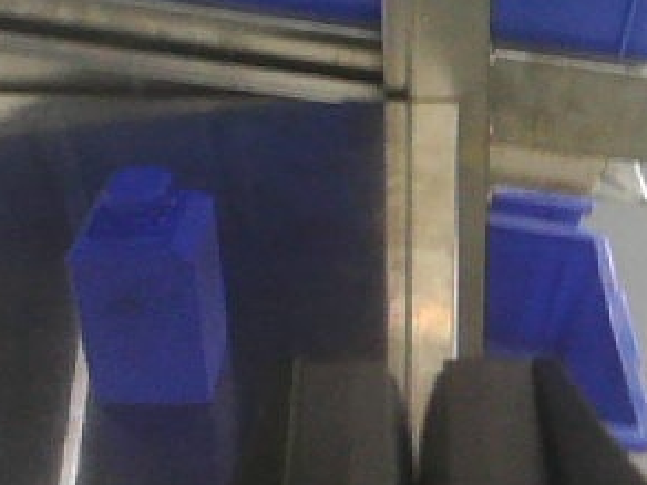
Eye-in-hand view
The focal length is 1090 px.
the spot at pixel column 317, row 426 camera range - 10.4 centimetres.
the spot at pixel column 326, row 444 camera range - 10.2 centimetres.
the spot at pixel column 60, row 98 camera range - 67.5 centimetres.
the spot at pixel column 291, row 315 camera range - 47.6 centimetres.
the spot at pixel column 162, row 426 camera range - 42.2 centimetres.
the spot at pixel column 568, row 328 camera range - 122.8 centimetres.
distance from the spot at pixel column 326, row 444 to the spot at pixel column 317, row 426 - 0.3 centimetres.
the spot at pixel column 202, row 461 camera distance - 40.6 centimetres.
